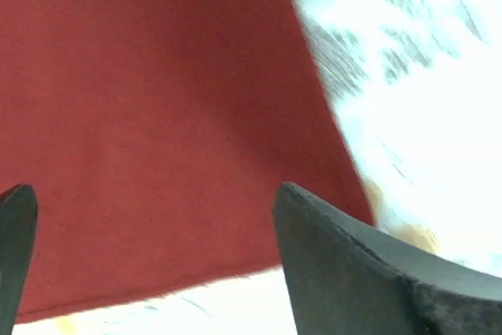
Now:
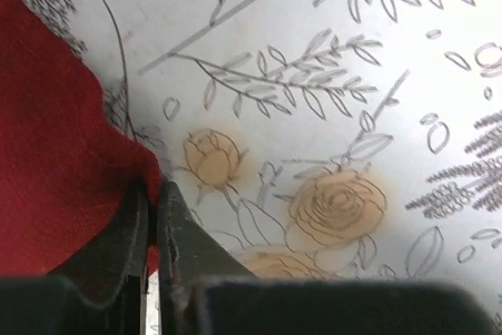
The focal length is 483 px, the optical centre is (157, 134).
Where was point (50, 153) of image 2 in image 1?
[275, 153]
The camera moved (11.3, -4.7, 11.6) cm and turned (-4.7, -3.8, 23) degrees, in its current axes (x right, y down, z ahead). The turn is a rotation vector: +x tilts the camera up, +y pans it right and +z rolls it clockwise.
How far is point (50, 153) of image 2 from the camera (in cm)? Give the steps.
Same point in image 1: (275, 153)
Lens distortion: small
With the camera's turn undone = (275, 153) rotated by (4.7, 3.8, -23) degrees = (299, 59)
Disparity in x = 299 − 50 = 249 px
Pixels from centre = 299 − 157 = 142 px
Depth = (focal length × move right − pixels from centre × move ahead) ÷ disparity = (483 × 11.3 − 142 × 11.6) ÷ 249 = (5457.9 − 1647.2) ÷ 249 = 3810.7 ÷ 249 = 15.3 cm
